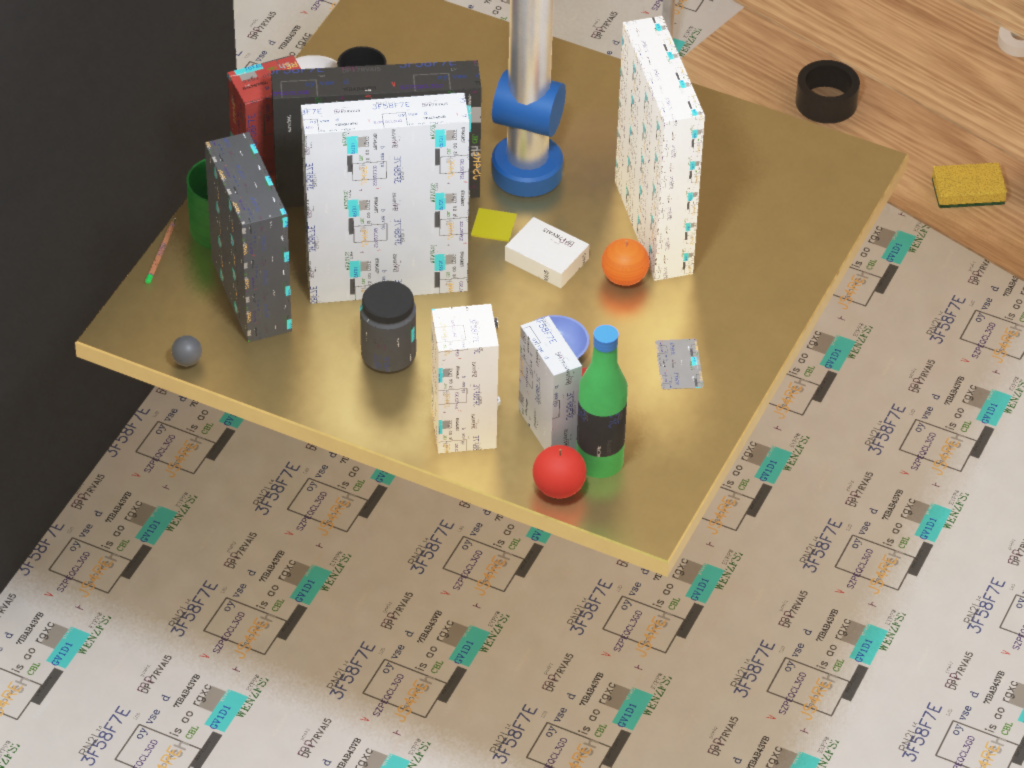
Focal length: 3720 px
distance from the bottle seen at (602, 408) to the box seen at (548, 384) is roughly 8 cm
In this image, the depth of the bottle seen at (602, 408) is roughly 456 cm.
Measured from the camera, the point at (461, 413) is 463 cm away.
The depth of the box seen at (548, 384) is 459 cm.
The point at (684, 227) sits 483 cm from the camera.
